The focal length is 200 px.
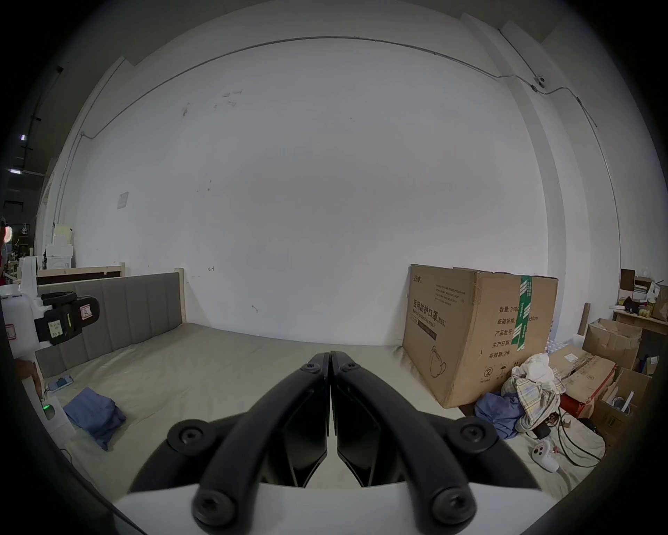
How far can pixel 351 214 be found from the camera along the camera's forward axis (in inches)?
43.84

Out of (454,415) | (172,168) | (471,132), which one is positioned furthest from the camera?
(172,168)

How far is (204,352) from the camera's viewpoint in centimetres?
80.0

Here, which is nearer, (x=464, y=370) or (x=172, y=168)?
(x=464, y=370)

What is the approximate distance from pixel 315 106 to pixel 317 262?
3.608 feet

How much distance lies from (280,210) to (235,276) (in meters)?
0.497

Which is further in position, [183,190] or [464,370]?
[183,190]

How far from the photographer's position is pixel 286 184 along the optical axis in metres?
1.116

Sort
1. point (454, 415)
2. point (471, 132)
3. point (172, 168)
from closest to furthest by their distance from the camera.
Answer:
point (454, 415)
point (471, 132)
point (172, 168)

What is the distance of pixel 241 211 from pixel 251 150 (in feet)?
1.426

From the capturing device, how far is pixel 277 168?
111.2 cm

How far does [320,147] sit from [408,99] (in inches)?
31.80

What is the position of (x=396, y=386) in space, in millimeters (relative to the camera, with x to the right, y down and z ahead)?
(253, 482, 693)

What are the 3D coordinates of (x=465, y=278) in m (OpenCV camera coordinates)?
(0.430, 0.035, 0.558)

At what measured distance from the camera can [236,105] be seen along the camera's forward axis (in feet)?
3.593

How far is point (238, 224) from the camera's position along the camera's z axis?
1.136m

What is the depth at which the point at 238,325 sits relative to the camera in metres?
1.161

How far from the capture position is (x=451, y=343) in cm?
59.4

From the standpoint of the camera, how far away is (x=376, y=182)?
1097 millimetres

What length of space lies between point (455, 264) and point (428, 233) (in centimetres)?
27.4

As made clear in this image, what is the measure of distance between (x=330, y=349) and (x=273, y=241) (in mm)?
708

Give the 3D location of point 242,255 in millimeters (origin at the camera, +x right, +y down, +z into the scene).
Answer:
(-571, -79, 1144)

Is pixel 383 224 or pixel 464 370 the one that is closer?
pixel 464 370
